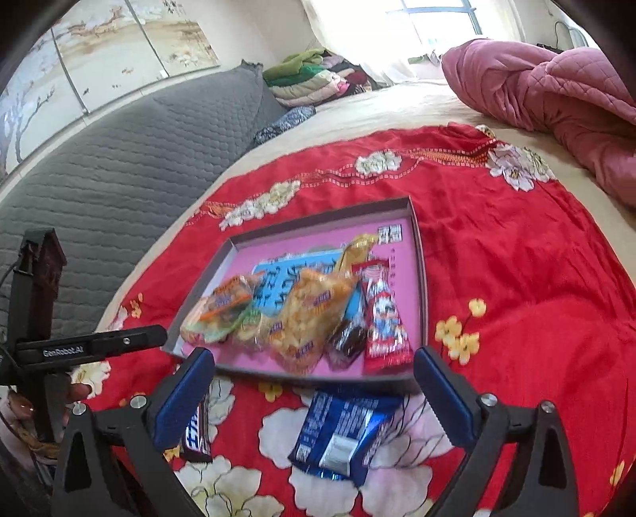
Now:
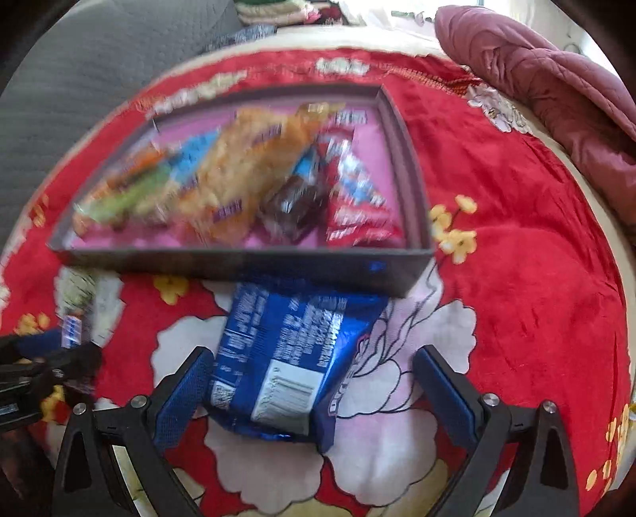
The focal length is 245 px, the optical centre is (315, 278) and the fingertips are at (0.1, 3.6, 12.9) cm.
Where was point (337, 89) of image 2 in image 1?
[375, 206]
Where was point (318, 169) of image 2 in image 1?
[362, 307]
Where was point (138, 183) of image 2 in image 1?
[236, 314]
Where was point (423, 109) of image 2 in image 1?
[447, 210]
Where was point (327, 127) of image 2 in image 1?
[368, 261]
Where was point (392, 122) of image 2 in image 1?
[418, 243]
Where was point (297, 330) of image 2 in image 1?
[347, 419]
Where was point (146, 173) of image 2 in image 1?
[241, 308]
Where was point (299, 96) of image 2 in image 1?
[346, 219]
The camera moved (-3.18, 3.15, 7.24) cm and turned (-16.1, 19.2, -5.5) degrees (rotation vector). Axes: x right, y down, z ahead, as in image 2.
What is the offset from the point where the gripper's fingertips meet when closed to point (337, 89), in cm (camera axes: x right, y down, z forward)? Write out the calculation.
Match in image 1: (375, 206)
Lens distortion: too large to triangulate
Estimated depth ~ 20.5 cm
Right of the camera ~ 2.4 cm
Down from the camera ~ -20.4 cm
From the fingertips = (right, down, depth) - fingertips = (2.4, -20.4, 20.5) - (0.1, 3.6, 12.9) = (2.3, -24.0, 7.6) cm
Between the fingers? no
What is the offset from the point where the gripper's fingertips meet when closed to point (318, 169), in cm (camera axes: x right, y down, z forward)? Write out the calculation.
Match in image 1: (362, 307)
Lens distortion: too large to triangulate
Estimated depth ~ 14.3 cm
Right of the camera ~ 0.2 cm
Down from the camera ~ -6.8 cm
From the fingertips = (right, down, depth) - fingertips = (0.2, -6.8, 14.3) - (0.1, 3.6, 12.9) = (0.1, -10.4, 1.4) cm
Between the fingers? no
